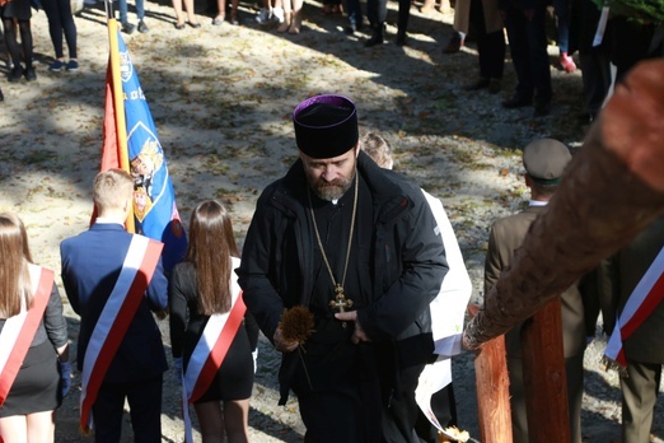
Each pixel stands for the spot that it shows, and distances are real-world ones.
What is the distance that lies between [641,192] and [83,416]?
18.9ft

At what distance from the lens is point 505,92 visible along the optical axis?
13986mm

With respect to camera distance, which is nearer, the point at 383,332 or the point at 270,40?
the point at 383,332

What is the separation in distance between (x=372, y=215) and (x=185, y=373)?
2.15 meters

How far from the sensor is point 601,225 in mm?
1509

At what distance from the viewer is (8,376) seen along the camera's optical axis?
6.36 metres

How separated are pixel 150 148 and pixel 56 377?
262cm

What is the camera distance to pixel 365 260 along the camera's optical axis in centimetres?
497

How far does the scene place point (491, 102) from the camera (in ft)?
45.0

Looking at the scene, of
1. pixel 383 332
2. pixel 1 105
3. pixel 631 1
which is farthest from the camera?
pixel 1 105

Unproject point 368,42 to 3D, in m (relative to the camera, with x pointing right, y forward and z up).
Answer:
(0.51, 16.02, 2.53)

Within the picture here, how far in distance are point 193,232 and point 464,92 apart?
8319mm

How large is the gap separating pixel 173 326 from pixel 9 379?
3.18ft

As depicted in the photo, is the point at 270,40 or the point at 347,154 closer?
the point at 347,154

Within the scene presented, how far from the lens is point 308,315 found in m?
4.82

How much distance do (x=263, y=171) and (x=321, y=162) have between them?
7614 millimetres

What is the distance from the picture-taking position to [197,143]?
44.1ft

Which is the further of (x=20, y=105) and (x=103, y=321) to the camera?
(x=20, y=105)

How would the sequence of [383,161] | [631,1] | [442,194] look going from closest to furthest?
1. [383,161]
2. [631,1]
3. [442,194]

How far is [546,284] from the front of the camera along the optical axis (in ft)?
6.69

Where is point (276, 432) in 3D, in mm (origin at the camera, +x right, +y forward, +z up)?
(-385, 7848, -1463)

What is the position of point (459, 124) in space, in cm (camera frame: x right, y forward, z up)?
(151, 1333, 115)

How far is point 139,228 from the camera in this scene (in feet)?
28.9
